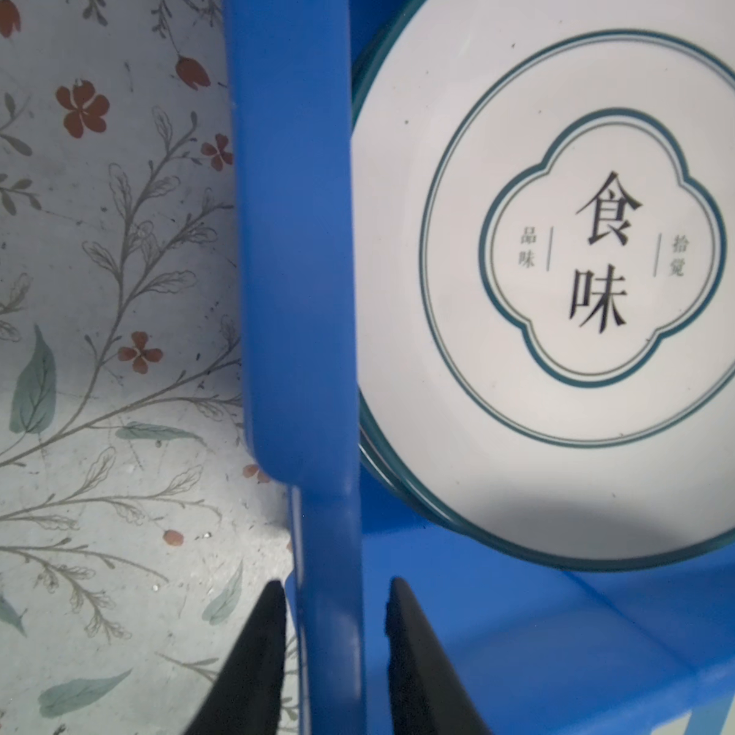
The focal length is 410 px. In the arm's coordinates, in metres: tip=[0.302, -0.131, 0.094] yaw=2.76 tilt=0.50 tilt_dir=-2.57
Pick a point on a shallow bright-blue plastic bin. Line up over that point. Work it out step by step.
Shallow bright-blue plastic bin: pixel (575, 652)
Spot straight below the gripper: (329, 606)
Gap right in the image ≈ 0.078 m
Gap up in the image ≈ -0.030 m
Image right, in the arm's axes = (cos(yaw), sin(yaw)) = (cos(2.76), sin(2.76)) = (-0.928, 0.372)
Image up, in the arm's axes = (-sin(yaw), cos(yaw)) = (-0.372, -0.928)
Move = gap right × image right + gap up × image up = 0.078 × (-0.928, 0.372) + (-0.030) × (-0.372, -0.928) = (-0.061, 0.057) m
New position = tip + move = (0.302, -0.131) + (-0.061, 0.057) = (0.241, -0.074) m
Length of the move = √((-0.061)² + 0.057²) = 0.083 m
Lined up before the move (within 0.02 m)? 0.083 ≥ 0.02, so no
